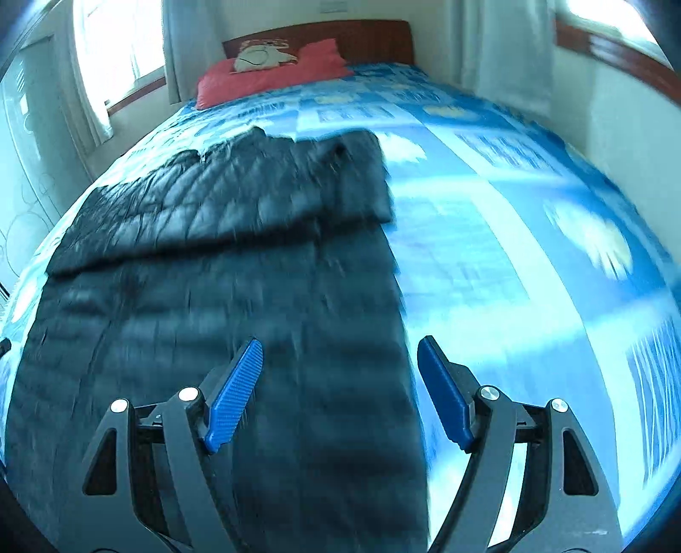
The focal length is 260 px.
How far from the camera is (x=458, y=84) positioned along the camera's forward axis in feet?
2.189

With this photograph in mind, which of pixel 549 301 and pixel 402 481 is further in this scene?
pixel 549 301

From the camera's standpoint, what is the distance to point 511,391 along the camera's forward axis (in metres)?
0.133

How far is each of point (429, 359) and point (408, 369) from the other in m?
0.056

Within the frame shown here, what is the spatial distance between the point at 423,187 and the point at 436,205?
0.037 m

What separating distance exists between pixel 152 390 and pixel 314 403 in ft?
0.394

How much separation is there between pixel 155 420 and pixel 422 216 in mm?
260

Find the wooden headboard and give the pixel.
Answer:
[375,38]

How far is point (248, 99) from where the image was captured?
90.7cm

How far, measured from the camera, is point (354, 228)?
0.738ft

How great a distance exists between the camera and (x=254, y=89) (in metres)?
0.992

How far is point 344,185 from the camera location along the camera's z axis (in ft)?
0.808

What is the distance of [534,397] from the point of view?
126 millimetres

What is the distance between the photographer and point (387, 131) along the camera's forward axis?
420 millimetres

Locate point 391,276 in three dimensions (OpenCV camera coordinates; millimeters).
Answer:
(37, 2, 189)

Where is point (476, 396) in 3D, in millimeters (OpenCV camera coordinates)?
(43, 39, 68)

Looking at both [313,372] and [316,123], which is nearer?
[313,372]

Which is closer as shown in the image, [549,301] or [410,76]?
[549,301]
